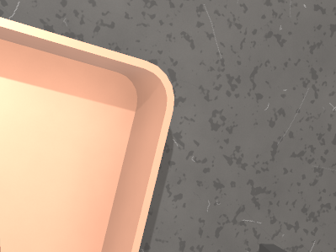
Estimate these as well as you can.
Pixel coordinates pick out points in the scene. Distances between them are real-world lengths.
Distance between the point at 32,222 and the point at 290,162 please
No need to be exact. around 20 cm
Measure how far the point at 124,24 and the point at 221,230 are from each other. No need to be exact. around 17 cm
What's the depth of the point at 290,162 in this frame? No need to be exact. around 35 cm
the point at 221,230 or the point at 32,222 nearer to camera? the point at 32,222
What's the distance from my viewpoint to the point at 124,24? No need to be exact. around 28 cm
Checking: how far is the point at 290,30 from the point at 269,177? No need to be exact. around 11 cm
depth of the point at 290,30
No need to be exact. around 34 cm
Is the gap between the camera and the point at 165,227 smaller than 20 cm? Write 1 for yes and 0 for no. 0
